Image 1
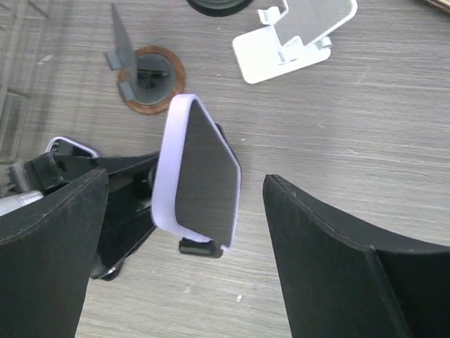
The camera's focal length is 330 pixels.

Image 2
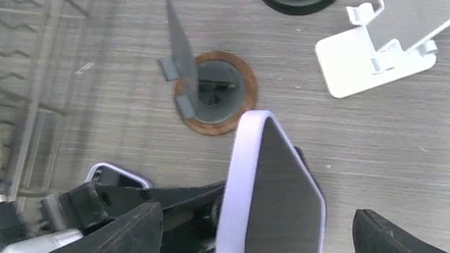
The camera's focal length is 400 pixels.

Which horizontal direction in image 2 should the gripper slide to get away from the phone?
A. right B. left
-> A.
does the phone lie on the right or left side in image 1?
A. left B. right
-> A.
